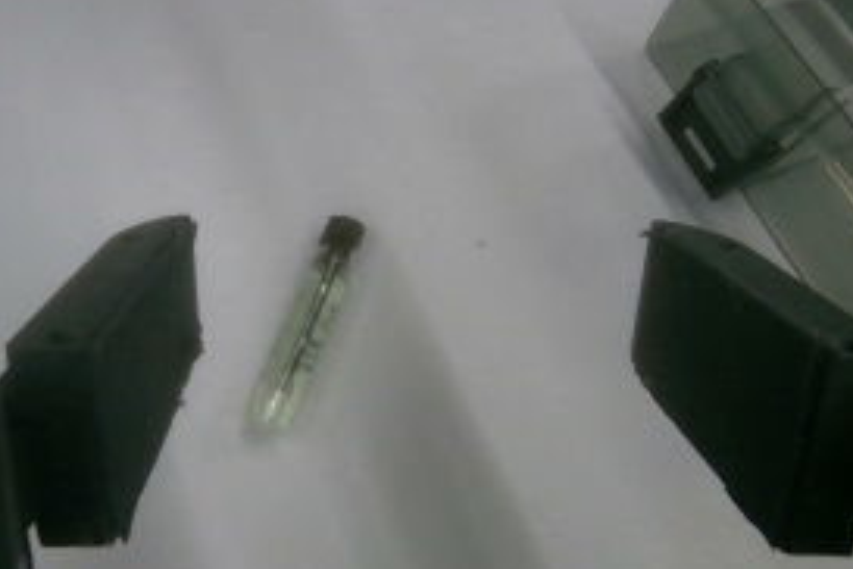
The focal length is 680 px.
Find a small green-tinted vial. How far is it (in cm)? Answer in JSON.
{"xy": [307, 329], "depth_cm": 15.4}
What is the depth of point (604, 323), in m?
0.160
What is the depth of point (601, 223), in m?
0.171
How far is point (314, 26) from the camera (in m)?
0.194
